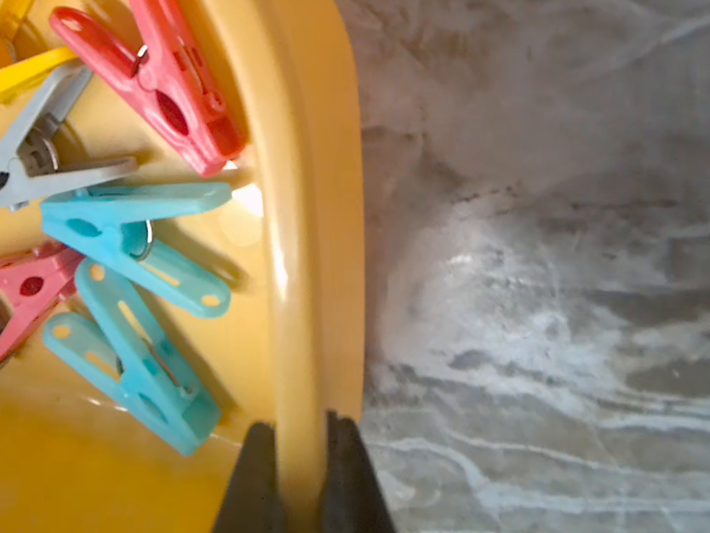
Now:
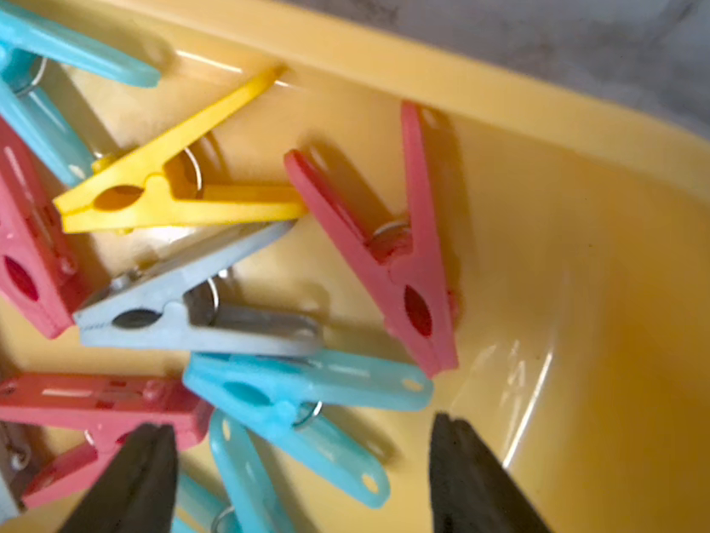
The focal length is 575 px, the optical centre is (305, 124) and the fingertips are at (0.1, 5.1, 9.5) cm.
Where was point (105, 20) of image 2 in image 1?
out of view
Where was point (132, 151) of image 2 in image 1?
out of view
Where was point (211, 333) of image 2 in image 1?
[46, 179]
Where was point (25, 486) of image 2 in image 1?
out of view
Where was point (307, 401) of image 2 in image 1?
[129, 224]
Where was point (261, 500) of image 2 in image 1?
[142, 336]
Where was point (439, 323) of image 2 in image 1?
[189, 118]
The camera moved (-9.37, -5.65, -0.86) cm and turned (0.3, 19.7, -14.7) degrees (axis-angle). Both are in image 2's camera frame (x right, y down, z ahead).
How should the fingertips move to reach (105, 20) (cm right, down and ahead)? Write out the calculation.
Same point in image 1: out of view, so can't triangulate
Depth ~ 12.9 cm
Right of the camera = (x - centre x) * depth / focal length = (105 - 305) * 12.9 / 575 = -4.5 cm
Down from the camera = (y - centre y) * depth / focal length = (20 - 124) * 12.9 / 575 = -2.3 cm
From the fingertips = (right, down, depth) - fingertips = (-4.5, -2.3, 12.9) - (0.1, 5.1, 9.5) = (-4.6, -7.4, 3.4) cm
Between the fingers? no
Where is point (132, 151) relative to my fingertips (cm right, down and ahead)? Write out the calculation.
Same point in image 1: out of view, so can't triangulate
Depth ~ 12.5 cm
Right of the camera = (x - centre x) * depth / focal length = (132 - 305) * 12.5 / 575 = -3.8 cm
Down from the camera = (y - centre y) * depth / focal length = (151 - 124) * 12.5 / 575 = 0.6 cm
From the fingertips = (right, down, depth) - fingertips = (-3.8, 0.6, 12.5) - (0.1, 5.1, 9.5) = (-3.9, -4.5, 3.0) cm
Between the fingers? no
